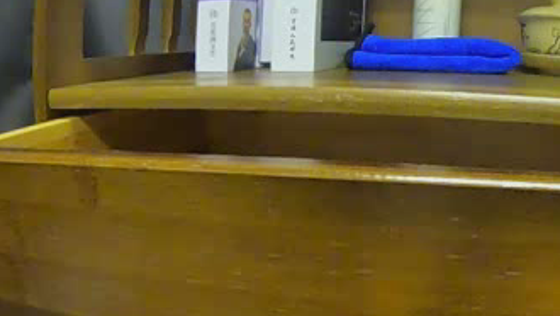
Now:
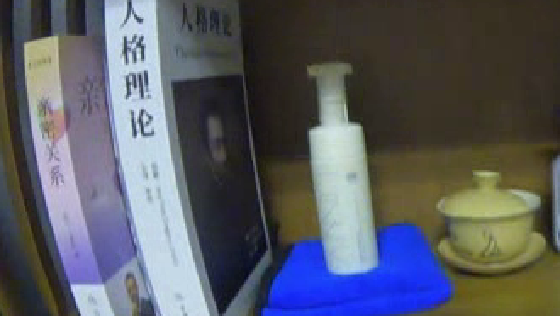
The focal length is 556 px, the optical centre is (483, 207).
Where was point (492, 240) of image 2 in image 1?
[559, 38]
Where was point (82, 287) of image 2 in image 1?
[209, 3]
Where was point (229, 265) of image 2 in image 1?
[334, 24]
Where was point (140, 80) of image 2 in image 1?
out of view
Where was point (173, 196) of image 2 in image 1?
out of view
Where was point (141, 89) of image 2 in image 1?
out of view
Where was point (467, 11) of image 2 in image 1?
out of view
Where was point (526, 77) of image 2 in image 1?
out of view
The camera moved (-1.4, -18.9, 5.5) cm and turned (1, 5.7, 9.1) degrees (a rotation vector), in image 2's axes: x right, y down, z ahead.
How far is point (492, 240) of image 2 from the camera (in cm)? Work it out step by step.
Same point in image 1: (559, 38)
Lens distortion: too large to triangulate
Depth by eye ≈ 41.1 cm
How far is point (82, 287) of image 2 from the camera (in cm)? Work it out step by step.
Same point in image 1: (209, 3)
Lens distortion: too large to triangulate
Depth by eye ≈ 28.1 cm
